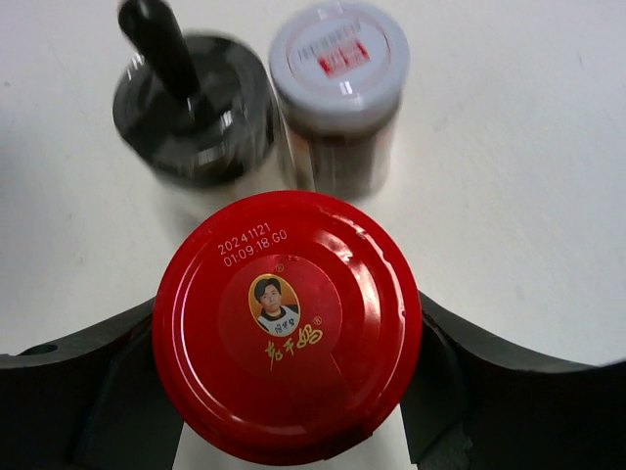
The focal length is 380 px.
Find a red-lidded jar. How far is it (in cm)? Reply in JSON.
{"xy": [288, 327], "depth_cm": 8.5}
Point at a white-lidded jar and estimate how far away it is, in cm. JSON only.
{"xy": [339, 54], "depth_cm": 16.4}
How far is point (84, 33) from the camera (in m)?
0.306
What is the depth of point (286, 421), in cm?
7.9
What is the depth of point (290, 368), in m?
0.082
